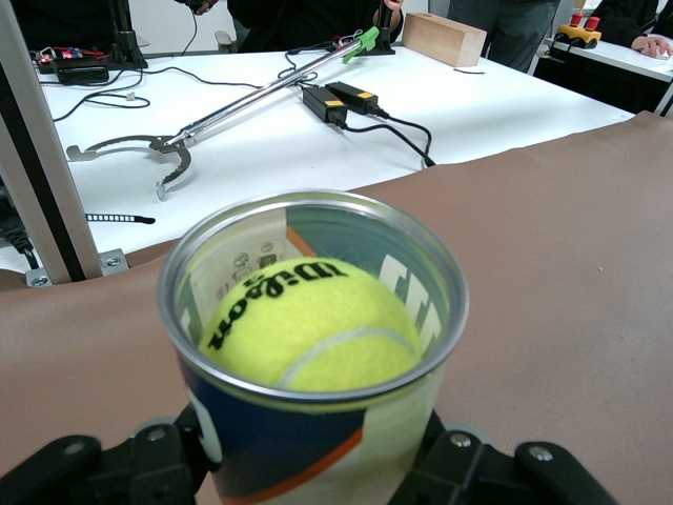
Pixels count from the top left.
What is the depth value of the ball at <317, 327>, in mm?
121 mm.
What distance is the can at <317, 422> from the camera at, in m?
Depth: 0.091 m.
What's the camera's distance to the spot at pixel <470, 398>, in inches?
I'd estimate 12.6 in.
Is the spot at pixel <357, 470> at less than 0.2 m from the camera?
Yes.
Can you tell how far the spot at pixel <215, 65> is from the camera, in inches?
36.3 in, roughly.
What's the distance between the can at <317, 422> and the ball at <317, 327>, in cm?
Straight line: 3.4 cm.
